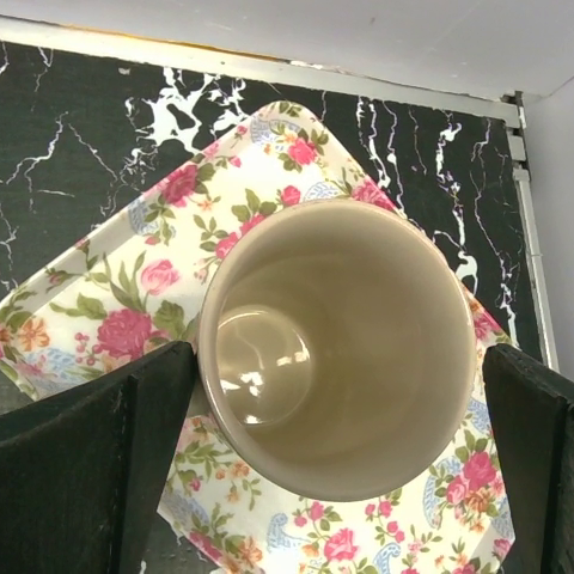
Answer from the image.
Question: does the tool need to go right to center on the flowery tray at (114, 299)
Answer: no

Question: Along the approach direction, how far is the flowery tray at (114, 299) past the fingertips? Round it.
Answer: ~8 centimetres

